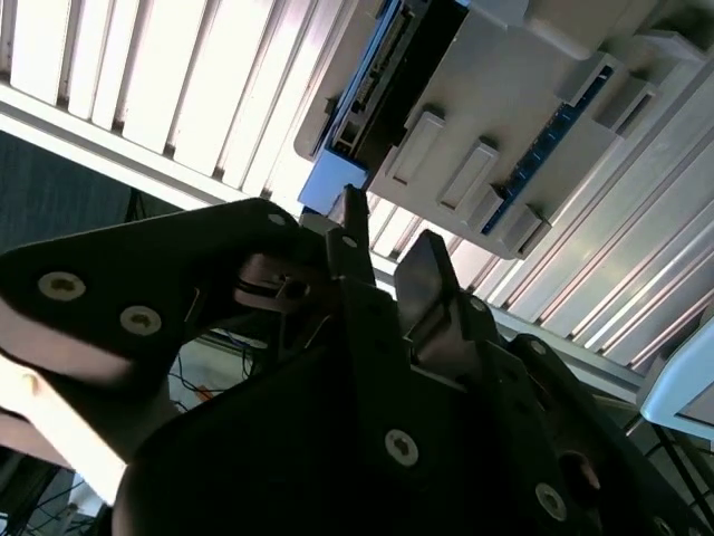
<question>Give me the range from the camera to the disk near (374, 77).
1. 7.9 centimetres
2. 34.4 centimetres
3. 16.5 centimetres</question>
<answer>3</answer>
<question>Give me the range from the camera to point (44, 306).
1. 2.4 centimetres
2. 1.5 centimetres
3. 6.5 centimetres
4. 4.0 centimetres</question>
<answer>3</answer>
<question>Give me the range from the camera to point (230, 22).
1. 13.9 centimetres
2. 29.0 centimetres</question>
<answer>2</answer>
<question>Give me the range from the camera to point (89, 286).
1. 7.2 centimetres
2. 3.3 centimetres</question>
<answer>1</answer>
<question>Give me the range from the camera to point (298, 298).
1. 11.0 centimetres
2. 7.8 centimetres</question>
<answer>1</answer>
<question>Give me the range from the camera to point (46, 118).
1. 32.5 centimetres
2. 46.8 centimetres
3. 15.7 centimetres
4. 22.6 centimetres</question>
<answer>1</answer>
